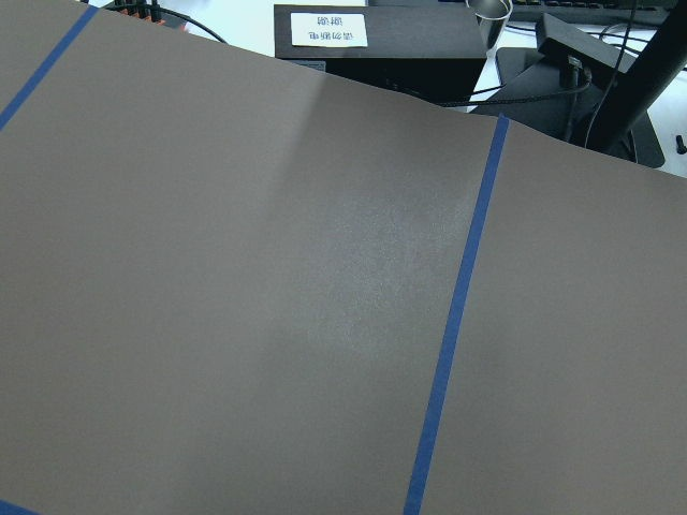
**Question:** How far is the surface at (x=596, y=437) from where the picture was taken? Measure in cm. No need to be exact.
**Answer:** 34 cm.

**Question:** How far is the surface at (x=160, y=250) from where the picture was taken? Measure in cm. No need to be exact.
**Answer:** 37 cm.

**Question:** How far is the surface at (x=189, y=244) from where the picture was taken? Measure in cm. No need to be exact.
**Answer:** 38 cm.

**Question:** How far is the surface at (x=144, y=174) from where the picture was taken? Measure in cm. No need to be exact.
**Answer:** 40 cm.

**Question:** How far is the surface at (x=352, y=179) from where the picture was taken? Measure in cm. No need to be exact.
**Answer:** 41 cm.

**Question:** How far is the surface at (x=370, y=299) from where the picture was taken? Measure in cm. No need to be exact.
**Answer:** 37 cm.

